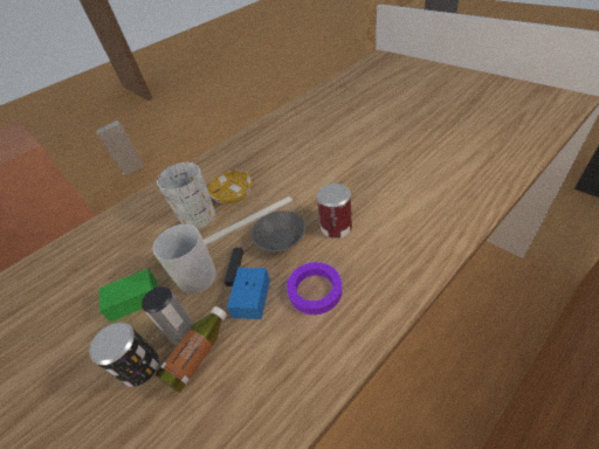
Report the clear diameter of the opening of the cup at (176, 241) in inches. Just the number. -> 3.6
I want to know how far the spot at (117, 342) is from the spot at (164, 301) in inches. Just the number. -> 3.8
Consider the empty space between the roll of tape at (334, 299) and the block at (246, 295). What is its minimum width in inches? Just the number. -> 1.8
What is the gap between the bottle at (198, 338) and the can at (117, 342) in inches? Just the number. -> 0.9
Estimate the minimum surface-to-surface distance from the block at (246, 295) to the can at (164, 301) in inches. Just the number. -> 2.9
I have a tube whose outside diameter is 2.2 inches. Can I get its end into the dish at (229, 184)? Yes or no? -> yes
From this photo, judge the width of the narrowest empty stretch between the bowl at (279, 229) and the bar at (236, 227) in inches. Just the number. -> 1.8
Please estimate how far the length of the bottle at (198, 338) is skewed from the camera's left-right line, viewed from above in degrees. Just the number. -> 62
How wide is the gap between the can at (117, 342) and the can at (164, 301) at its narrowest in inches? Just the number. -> 1.2
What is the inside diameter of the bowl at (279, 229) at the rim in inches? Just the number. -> 4.7
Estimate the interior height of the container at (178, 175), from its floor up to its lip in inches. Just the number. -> 5.3
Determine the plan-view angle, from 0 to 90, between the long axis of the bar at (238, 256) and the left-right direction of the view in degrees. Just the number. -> 85
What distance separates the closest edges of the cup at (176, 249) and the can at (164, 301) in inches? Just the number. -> 2.4
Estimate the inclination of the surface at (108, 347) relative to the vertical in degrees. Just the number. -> 90
